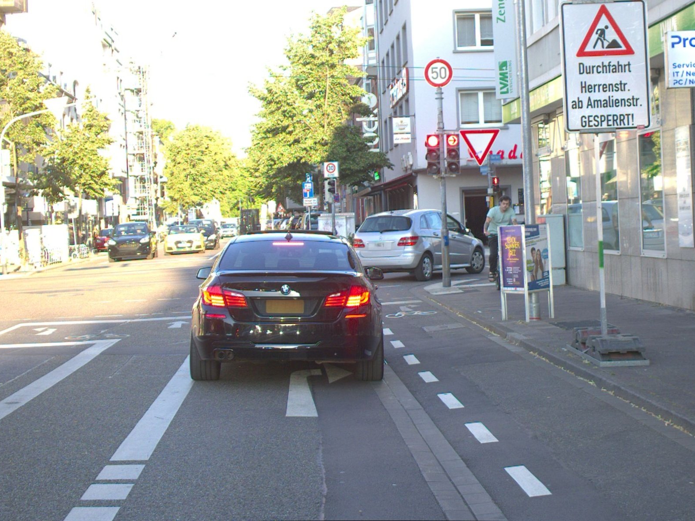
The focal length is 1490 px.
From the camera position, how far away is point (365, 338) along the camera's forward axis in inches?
535

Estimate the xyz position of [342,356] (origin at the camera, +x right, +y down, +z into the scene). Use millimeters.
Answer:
(-47, 865, 13575)

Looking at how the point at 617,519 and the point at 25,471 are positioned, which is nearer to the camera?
the point at 617,519

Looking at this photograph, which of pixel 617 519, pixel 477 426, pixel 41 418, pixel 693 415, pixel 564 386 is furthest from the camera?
pixel 564 386

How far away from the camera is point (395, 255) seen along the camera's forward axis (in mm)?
33069

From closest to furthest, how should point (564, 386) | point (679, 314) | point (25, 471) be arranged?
point (25, 471) < point (564, 386) < point (679, 314)

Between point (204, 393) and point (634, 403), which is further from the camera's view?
point (204, 393)

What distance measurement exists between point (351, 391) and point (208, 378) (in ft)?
4.70

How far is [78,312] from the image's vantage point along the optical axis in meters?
26.0

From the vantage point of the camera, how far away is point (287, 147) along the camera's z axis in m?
63.2

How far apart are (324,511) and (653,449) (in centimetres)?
255

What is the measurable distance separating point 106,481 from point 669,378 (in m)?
5.51

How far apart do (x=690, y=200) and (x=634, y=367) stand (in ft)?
21.7

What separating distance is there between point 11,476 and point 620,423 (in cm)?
427

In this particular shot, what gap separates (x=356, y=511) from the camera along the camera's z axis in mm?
8131

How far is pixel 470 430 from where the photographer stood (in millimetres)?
11040

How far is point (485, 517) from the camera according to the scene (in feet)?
26.0

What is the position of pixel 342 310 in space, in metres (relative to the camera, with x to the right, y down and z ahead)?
(-0.05, 0.46, 13.60)

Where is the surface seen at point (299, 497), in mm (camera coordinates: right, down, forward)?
(-276, 1358, 8584)

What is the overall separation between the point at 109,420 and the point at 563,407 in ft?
11.9

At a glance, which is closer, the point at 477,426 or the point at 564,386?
the point at 477,426

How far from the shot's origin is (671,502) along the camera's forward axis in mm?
7901

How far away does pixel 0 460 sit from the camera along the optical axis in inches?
386
